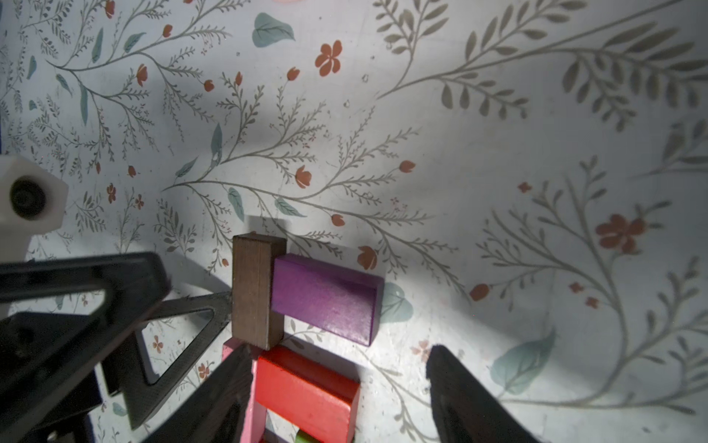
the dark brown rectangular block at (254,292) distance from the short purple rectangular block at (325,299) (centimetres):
4.7
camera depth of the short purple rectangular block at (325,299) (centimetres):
12.5
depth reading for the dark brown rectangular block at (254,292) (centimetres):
14.5
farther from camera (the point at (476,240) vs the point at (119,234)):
point at (119,234)
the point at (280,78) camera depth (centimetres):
14.6
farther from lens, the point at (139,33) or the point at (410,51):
point at (139,33)
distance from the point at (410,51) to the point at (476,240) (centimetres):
8.6
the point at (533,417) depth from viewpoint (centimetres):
10.3
